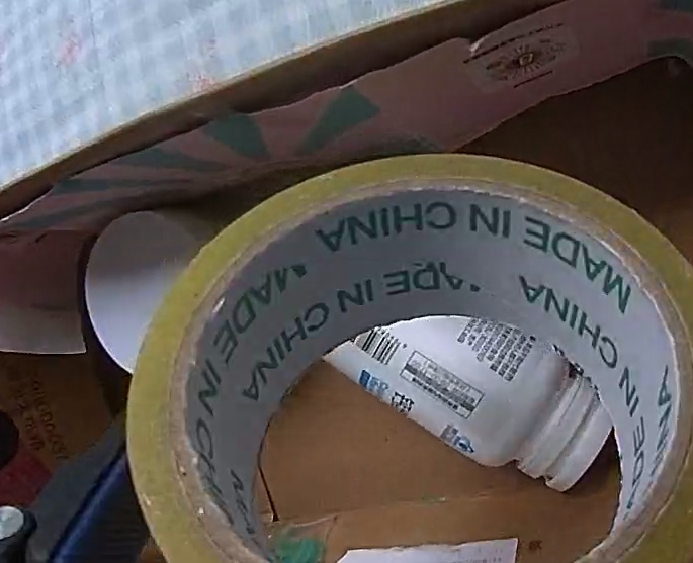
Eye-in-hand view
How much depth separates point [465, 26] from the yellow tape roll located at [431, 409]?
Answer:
Approx. 6.7 centimetres
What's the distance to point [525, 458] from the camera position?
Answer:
Approx. 18.5 centimetres
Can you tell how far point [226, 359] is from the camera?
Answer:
Approx. 10.8 centimetres
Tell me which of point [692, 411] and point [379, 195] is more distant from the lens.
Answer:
Point [379, 195]
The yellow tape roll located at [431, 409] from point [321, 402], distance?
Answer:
Approx. 7.5 centimetres
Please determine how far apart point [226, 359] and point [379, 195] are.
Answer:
Approx. 4.0 centimetres
